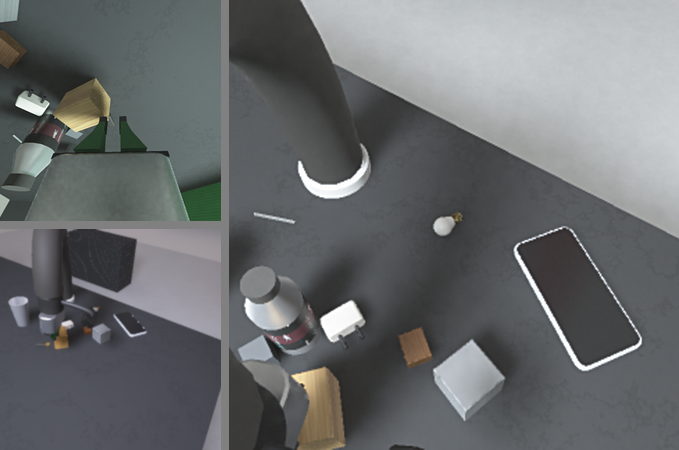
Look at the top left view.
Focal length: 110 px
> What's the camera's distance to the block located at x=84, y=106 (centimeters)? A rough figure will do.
14
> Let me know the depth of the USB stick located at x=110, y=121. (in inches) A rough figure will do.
9
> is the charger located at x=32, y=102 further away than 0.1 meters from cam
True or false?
True.
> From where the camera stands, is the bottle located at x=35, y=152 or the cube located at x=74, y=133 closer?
bottle
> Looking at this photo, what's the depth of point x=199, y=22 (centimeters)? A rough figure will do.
11
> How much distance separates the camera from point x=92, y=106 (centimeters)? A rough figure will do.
14
